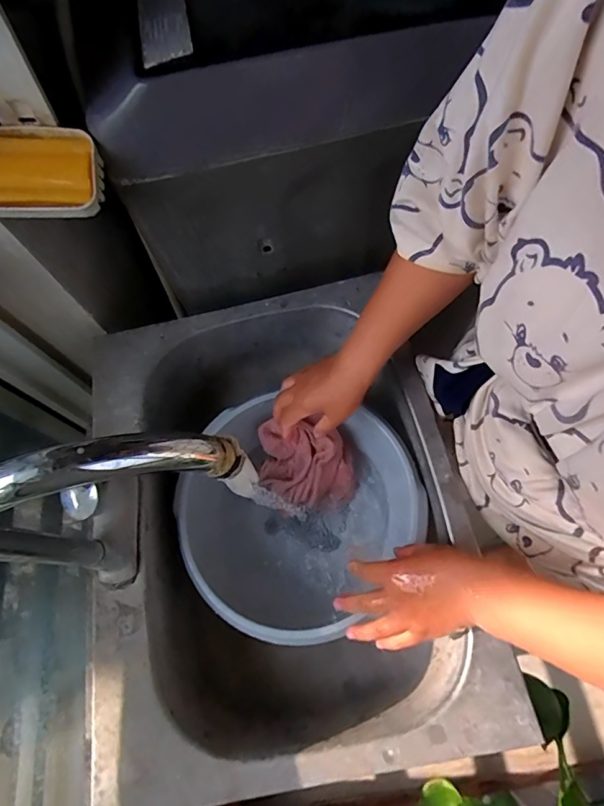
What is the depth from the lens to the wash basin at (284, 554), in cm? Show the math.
Edges: (176, 515), (429, 515)
Actual span across the line of sight: about 32.2 cm
Span in pixels = 429 - 176 = 253 px
Focal length: about 460 px
Depth = focal length * actual span / span in pixels = 460 * 32.2 / 253 = 58.5 cm
